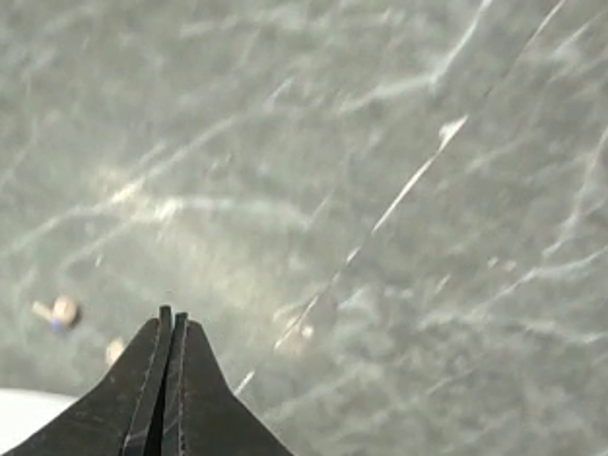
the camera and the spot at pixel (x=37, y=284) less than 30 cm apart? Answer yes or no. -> No
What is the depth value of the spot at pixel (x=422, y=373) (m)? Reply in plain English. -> In camera coordinates, the spot at pixel (x=422, y=373) has a depth of 0.469 m.
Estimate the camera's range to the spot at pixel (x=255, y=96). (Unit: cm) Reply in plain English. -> From where the picture was taken, the spot at pixel (x=255, y=96) is about 52.5 cm away.
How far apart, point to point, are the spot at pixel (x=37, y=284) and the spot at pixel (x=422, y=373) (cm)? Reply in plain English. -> Taking depth into account, the spot at pixel (x=37, y=284) and the spot at pixel (x=422, y=373) are 25.0 cm apart.
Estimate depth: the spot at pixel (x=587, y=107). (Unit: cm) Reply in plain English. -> The camera sees the spot at pixel (x=587, y=107) at a depth of 52.0 cm.
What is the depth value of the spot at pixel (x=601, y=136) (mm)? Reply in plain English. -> In this image, the depth of the spot at pixel (x=601, y=136) is roughly 515 mm.
